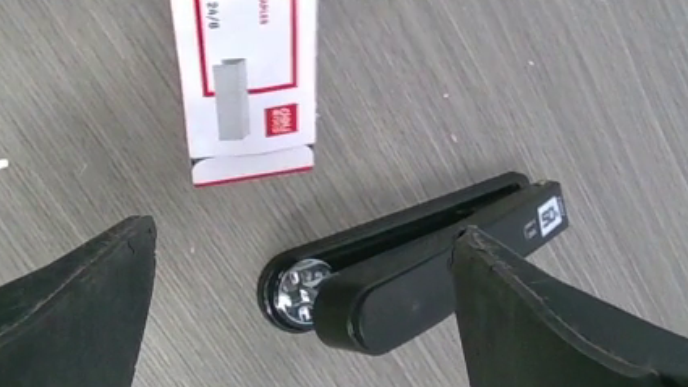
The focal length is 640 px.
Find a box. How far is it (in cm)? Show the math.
Location: (240, 39)
Edge pixels: (177, 53), (316, 39)
Apparent size = sqrt((316 - 177)**2 + (53 - 39)**2) = 140 px
Actual size ~ 3.7 cm
Distance = focal length * actual size / apparent size = 640 * 3.7 / 140 = 16.9 cm
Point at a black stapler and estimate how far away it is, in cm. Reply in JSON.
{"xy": [415, 266], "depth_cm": 23.7}
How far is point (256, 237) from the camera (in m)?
0.279
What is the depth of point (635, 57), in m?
0.368
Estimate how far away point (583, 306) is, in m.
0.093
